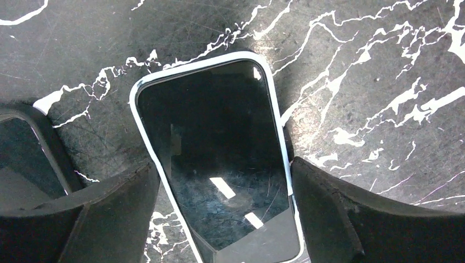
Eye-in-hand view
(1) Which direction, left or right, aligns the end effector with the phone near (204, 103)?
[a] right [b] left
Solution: b
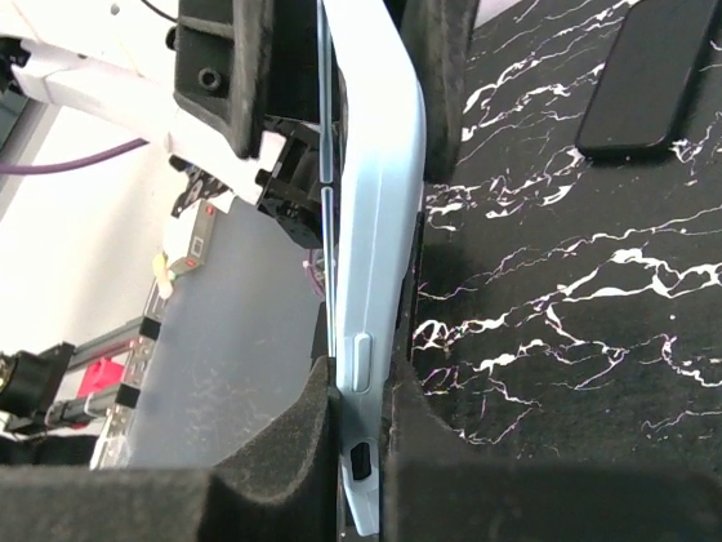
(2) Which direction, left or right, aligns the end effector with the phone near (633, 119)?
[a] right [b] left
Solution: a
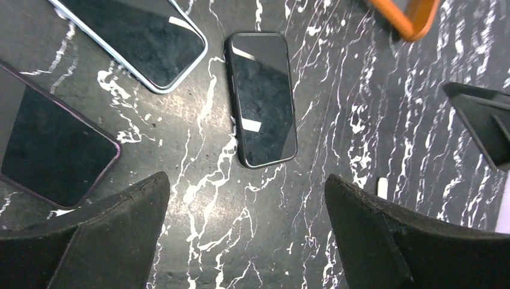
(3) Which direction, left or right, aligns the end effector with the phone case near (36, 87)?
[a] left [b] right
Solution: a
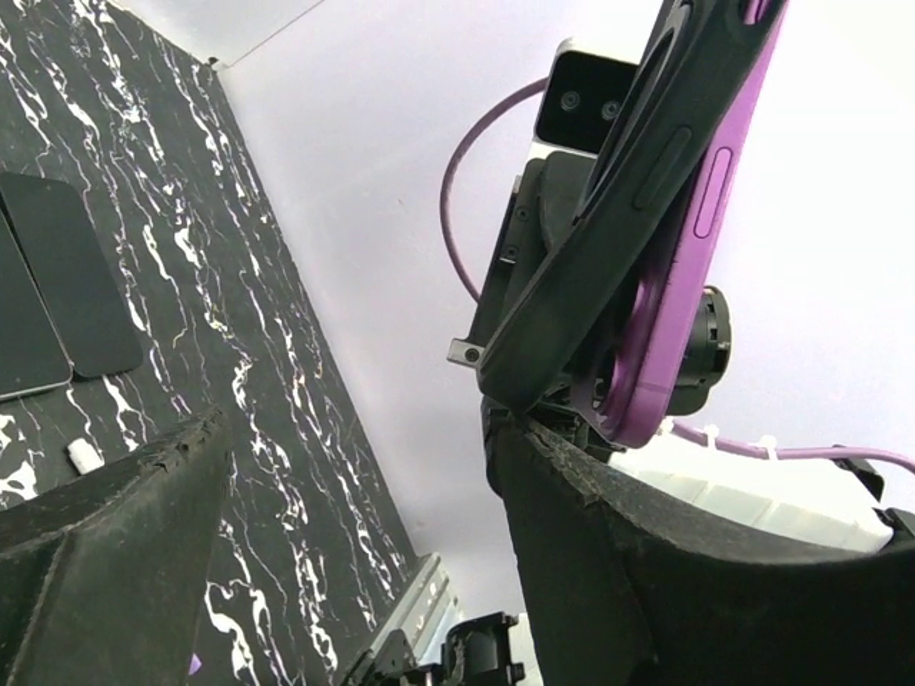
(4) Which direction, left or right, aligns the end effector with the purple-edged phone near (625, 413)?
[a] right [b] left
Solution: a
